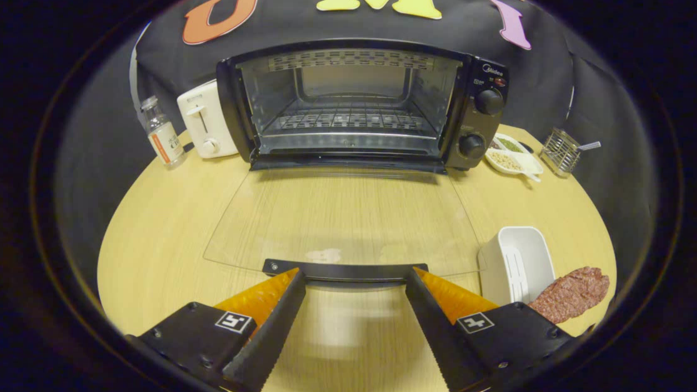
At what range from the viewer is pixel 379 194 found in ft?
0.813

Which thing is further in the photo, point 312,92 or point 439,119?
point 312,92

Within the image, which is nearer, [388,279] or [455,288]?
[455,288]

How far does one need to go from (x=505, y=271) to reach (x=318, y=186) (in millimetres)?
236

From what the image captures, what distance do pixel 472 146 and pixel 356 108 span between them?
235 millimetres

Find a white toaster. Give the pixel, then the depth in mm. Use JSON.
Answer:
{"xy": [205, 120], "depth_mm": 243}

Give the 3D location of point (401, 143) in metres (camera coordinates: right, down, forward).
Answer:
(0.073, -0.084, 0.266)

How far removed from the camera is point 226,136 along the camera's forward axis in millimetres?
274

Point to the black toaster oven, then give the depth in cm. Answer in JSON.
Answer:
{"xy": [362, 102], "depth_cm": 37.6}

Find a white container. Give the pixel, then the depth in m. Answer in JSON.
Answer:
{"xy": [516, 264], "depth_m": 0.150}

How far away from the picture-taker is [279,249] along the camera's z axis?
18.6 centimetres

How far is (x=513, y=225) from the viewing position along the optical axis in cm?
19.9

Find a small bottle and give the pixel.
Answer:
(162,133)

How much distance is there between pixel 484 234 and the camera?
0.193 meters

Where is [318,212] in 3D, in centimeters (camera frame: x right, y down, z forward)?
(-3.4, 2.2, 22.5)

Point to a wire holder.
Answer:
(561,150)

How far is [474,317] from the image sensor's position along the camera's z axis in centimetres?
6.2

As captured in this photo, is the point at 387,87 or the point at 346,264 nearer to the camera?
the point at 346,264

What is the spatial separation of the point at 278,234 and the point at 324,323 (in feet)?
0.373

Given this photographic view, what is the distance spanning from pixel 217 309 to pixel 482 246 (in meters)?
0.230

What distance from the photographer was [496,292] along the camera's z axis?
0.114 meters

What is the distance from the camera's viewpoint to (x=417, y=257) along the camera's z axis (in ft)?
0.583
